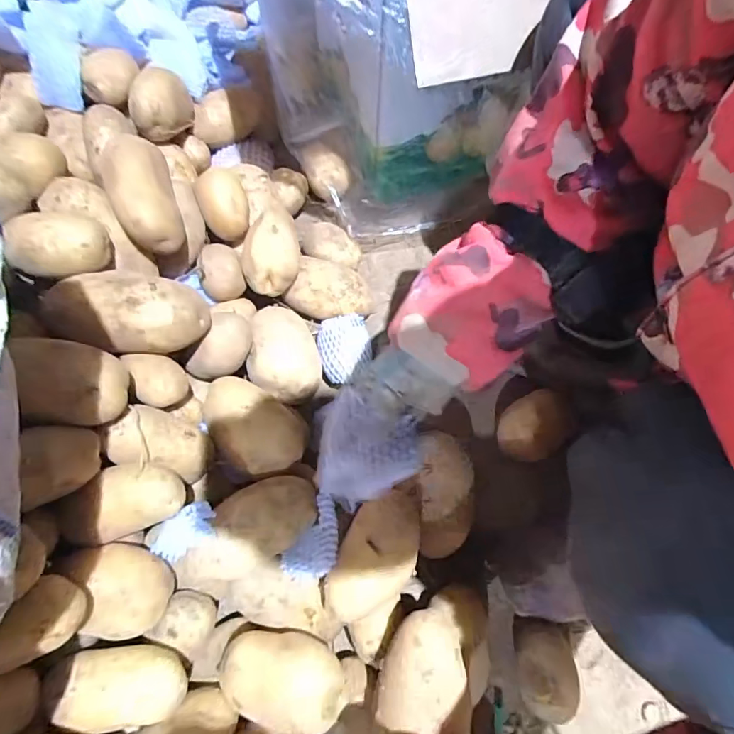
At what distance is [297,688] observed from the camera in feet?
1.279

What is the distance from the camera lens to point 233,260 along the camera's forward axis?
586 mm

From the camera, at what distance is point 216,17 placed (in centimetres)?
81.4

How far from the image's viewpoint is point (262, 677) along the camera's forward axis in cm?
39.8

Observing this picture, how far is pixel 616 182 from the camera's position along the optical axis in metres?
0.309

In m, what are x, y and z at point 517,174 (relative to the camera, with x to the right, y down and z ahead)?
(0.113, -0.144, 0.334)

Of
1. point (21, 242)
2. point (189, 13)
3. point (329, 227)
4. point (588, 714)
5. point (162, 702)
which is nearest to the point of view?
point (162, 702)

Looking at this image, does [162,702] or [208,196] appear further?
[208,196]

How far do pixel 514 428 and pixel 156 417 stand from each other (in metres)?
0.399

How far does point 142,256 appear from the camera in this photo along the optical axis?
0.510m

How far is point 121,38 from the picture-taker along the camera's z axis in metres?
0.597

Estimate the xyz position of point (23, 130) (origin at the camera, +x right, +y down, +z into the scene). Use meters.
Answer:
(-0.385, -0.264, 0.498)

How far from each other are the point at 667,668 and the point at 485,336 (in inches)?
8.87

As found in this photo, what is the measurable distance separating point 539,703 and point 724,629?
0.362 m

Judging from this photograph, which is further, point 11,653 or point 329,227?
point 329,227

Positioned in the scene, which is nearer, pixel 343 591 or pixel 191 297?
pixel 343 591

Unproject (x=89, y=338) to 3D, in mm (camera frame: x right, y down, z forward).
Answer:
(-279, -29, 448)

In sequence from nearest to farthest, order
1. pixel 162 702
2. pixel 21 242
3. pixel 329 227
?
pixel 162 702 → pixel 21 242 → pixel 329 227

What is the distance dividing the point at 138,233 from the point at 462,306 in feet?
1.192

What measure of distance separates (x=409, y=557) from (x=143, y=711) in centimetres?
25.9

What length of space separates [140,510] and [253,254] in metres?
0.316

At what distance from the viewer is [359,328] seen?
57.7 cm

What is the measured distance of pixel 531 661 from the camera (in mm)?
458
